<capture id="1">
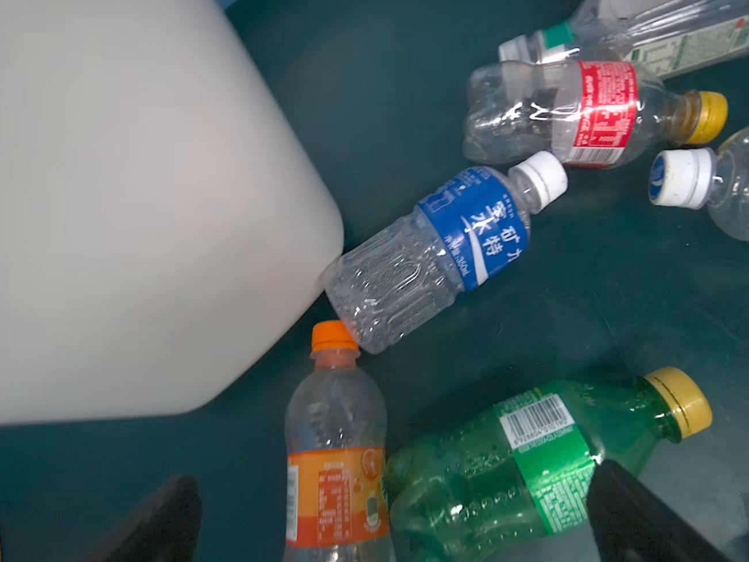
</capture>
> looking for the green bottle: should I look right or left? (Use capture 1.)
right
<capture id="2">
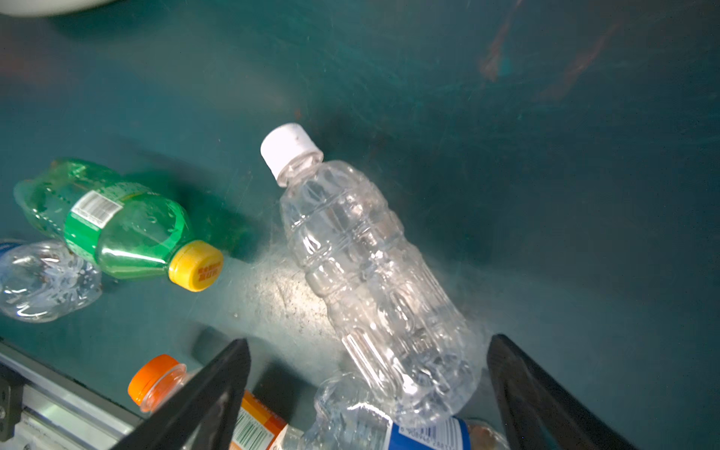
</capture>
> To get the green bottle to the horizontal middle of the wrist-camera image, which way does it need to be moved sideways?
right
